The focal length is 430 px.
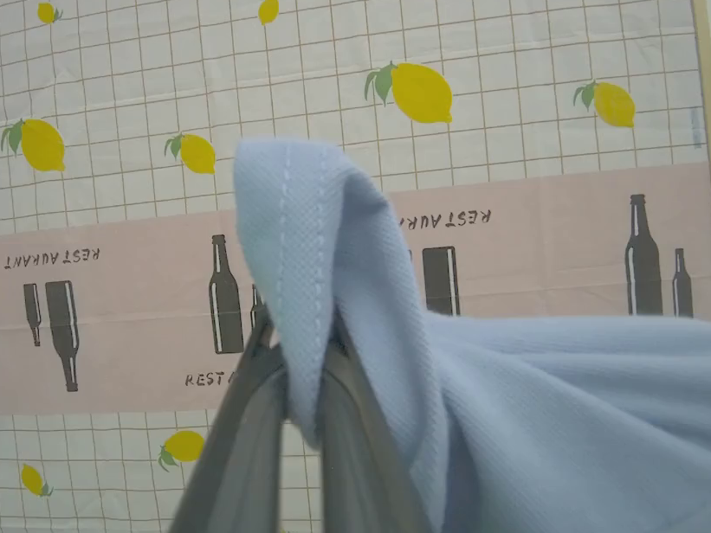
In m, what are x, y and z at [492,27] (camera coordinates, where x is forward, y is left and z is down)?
(0.634, -0.194, -0.345)

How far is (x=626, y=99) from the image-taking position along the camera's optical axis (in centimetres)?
64.6

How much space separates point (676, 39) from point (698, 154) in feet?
0.542

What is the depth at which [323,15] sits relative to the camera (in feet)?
2.040

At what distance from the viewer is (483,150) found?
64.0 cm

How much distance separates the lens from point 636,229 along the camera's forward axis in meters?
0.653

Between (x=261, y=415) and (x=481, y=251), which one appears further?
(x=481, y=251)

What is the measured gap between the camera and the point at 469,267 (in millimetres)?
645

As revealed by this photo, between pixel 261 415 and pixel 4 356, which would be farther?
pixel 4 356

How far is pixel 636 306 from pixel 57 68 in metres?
0.952

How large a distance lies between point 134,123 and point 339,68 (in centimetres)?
32.7

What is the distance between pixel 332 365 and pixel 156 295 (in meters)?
0.626

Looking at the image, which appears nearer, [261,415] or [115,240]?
[261,415]

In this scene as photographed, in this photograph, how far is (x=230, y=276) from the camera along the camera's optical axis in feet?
2.061

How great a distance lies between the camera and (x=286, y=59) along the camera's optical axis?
62.1 centimetres

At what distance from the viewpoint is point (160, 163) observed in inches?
24.31

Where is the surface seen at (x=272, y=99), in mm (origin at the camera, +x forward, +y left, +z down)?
(623, 125, -253)

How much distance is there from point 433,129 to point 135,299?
1.715ft

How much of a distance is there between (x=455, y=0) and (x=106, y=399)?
0.811 meters

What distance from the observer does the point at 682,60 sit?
2.124 ft

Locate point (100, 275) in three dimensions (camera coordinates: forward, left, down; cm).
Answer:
(61.9, 40.7, 1.4)
